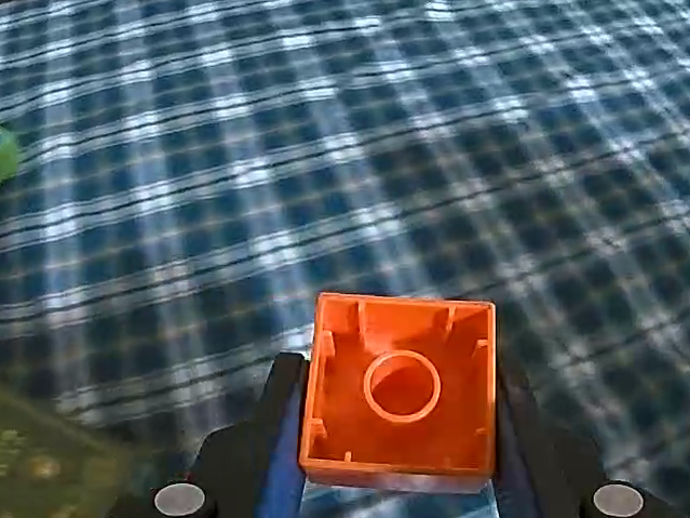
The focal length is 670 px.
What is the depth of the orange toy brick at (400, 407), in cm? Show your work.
Actual size ~ 3.2 cm
Endpoints: (396, 488), (407, 299)
Size in the image = sqrt((407 - 396)**2 + (488 - 299)**2) = 189 px
Distance from the camera = focal length * actual size / size in the image = 670 * 3.2 / 189 = 11.3 cm
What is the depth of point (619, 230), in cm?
24.4
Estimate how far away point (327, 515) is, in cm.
16.8
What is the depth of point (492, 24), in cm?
33.1
